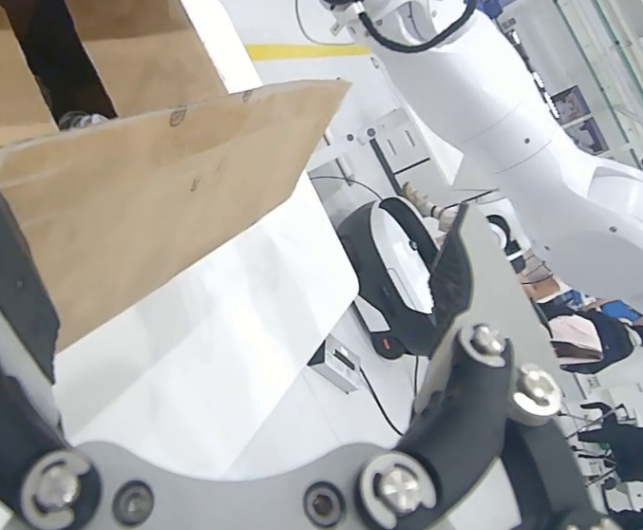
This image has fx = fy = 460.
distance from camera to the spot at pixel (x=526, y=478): 0.09 m
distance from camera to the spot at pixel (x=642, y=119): 7.01 m
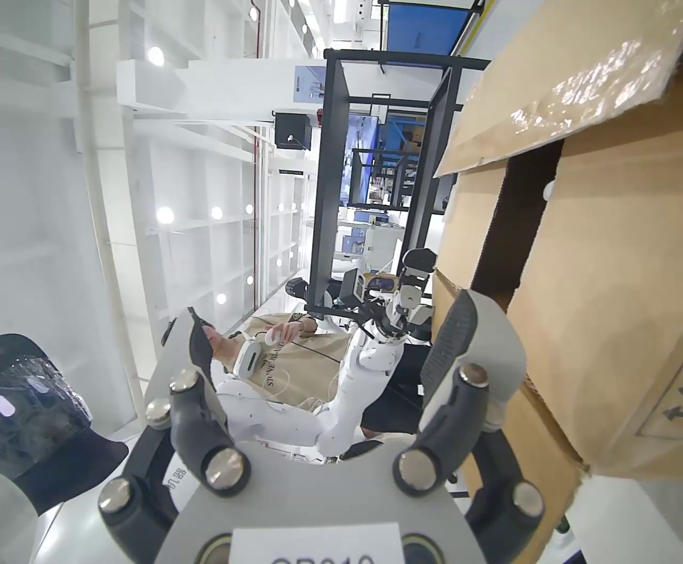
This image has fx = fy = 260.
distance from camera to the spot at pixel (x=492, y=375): 0.08 m
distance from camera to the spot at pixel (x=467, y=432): 0.06 m
